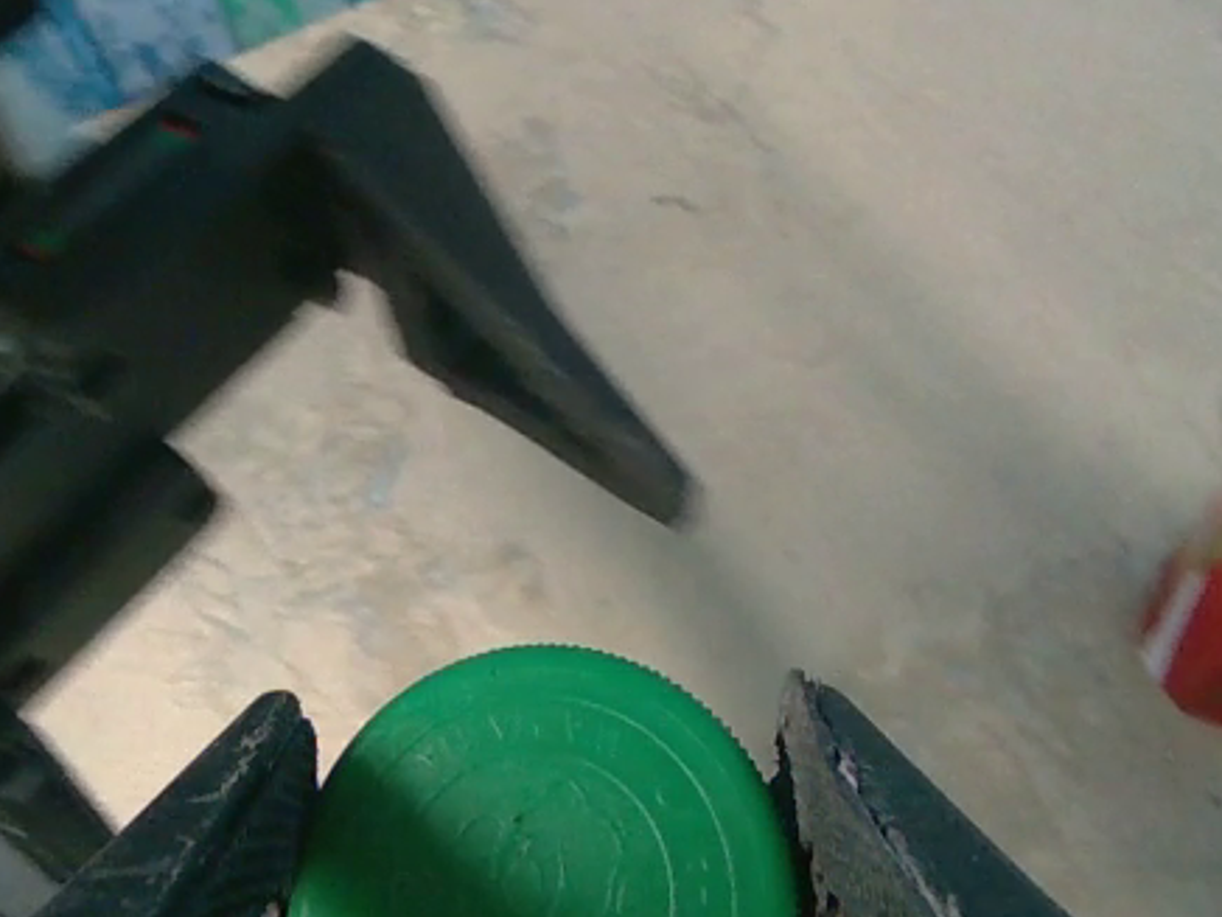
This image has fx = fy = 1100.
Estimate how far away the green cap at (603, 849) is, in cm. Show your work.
True size ≈ 3.6 cm
Endpoints: (306, 849), (786, 849)
Size in pixels = 786 − 306 = 480 px
Depth = focal length × true size / size in pixels = 1100 × 3.6 / 480 = 8.2 cm
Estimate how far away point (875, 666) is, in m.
0.39
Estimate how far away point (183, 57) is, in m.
0.71
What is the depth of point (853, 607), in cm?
40.2
